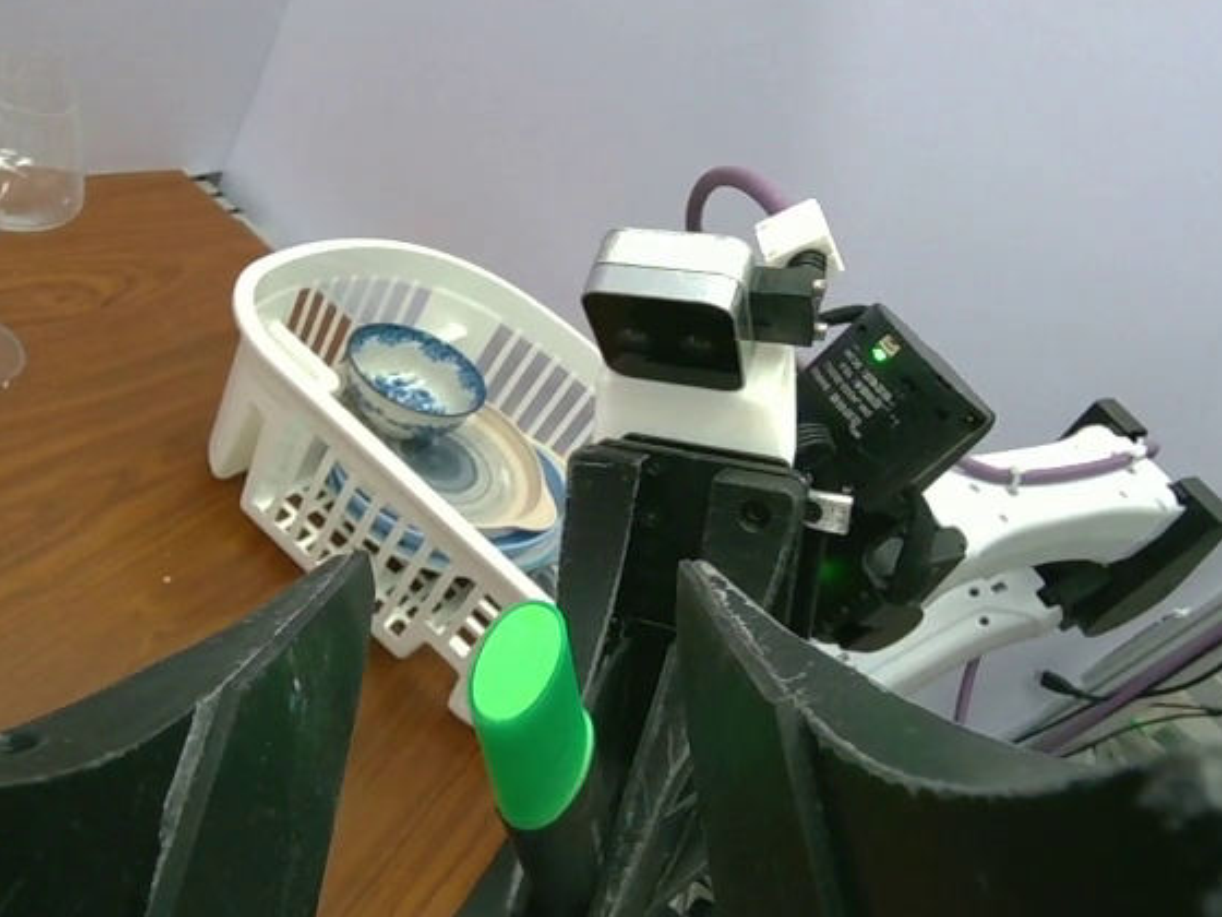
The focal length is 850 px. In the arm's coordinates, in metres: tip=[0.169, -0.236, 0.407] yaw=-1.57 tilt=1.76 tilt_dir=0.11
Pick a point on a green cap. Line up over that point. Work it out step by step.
Green cap: at (533, 723)
Spot straight below the gripper: below the image
Error right in the image ≈ 0.008 m
Error up in the image ≈ -0.021 m, ignoring height (the point only appears above the landing spot because of the viewpoint)
Image right, in the arm's axes = (cos(yaw), sin(yaw)) = (cos(-1.57), sin(-1.57)) = (0.001, -1.000)
Image up, in the arm's axes = (-sin(yaw), cos(yaw)) = (1.000, 0.001)
Move = error right × image right + error up × image up = 0.008 × (0.001, -1.000) + (-0.021) × (1.000, 0.001) = (-0.021, -0.008) m
Target = tip + move = (0.169, -0.236) + (-0.021, -0.008) = (0.148, -0.244) m
Distance to move = √((-0.021)² + (-0.008)²) = 0.022 m
Lined up before moving (within 0.02 m)? 0.022 ≥ 0.02, so no
